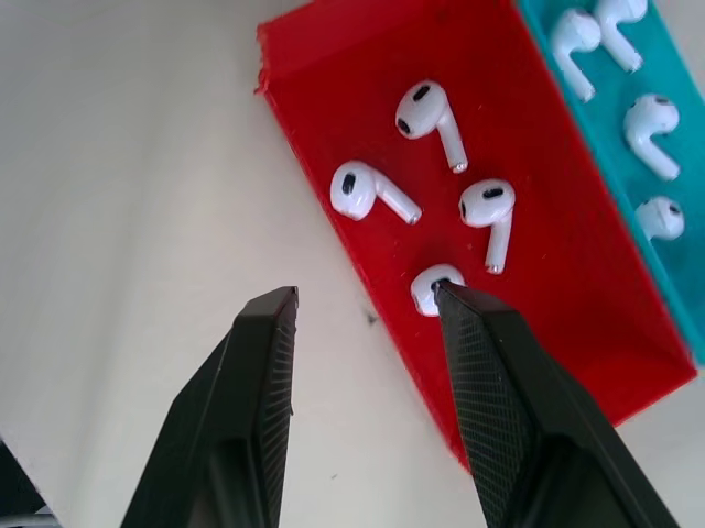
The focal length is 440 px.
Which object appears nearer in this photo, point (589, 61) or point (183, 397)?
point (183, 397)

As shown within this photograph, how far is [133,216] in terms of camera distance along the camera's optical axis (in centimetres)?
15.8

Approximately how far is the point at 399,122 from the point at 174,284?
0.102 meters

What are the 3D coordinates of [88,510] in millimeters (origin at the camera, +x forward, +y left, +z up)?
(153, 91, -88)

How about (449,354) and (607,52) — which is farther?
(607,52)

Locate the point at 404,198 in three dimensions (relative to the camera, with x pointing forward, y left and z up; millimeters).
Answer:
(161, -22, 24)

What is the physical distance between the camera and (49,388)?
0.505 feet

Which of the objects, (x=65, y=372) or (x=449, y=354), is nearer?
(x=449, y=354)

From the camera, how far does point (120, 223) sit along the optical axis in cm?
15.8

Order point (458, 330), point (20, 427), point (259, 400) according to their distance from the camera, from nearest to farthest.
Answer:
point (259, 400), point (458, 330), point (20, 427)

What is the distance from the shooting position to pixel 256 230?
0.163 m

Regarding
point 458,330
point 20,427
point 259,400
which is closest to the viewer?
point 259,400

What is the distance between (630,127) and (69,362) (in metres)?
0.231

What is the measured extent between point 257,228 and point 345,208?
35 mm

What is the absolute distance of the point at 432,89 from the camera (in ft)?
0.505

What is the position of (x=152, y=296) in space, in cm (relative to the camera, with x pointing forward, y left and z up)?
(15.9, 7.1, -1.2)

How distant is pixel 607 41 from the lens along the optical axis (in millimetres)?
170

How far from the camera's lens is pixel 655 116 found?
0.553 feet

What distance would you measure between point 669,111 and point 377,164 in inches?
4.60

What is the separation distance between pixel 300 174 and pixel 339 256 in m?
0.035

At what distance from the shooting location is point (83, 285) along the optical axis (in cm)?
15.6

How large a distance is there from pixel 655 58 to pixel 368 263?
5.69 inches

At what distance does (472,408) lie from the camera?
7.9 cm
